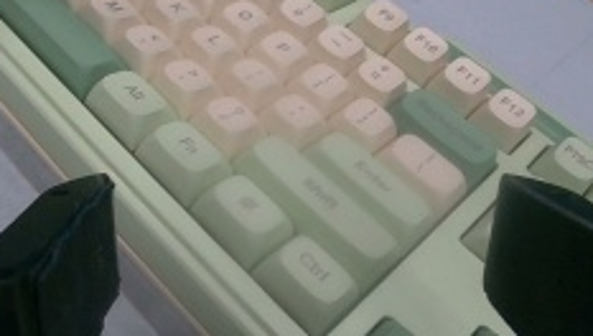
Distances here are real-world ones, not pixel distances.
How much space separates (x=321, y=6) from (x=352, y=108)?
0.197 feet

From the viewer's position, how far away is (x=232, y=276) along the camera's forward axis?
0.134m

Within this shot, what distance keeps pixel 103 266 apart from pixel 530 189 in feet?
0.229

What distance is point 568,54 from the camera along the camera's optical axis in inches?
13.12

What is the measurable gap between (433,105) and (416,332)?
8.0cm

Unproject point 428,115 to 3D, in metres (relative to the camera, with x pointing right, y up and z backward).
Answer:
(0.043, 0.017, -0.184)

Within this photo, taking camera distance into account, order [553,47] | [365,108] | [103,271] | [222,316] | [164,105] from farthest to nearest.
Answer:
[553,47] → [365,108] → [164,105] → [222,316] → [103,271]

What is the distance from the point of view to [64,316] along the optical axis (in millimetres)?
71

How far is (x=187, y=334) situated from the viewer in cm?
14.3

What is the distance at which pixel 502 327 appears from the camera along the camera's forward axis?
14.8 cm

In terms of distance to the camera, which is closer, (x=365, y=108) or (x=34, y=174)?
(x=34, y=174)

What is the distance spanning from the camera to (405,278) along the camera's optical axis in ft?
0.489

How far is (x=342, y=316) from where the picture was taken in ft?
0.443

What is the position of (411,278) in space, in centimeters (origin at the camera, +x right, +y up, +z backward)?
(3.0, -3.0, -14.9)

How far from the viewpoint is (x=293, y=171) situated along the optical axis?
0.153m

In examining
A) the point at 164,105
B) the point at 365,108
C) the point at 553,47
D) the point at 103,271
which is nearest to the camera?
the point at 103,271

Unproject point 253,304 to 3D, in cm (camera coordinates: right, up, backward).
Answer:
(-1.1, -3.3, -13.1)

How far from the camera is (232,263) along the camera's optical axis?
13.6 cm

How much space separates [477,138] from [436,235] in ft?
0.131

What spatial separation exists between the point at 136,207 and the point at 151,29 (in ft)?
0.211

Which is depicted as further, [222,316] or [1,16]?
[1,16]

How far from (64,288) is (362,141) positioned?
11.8 cm
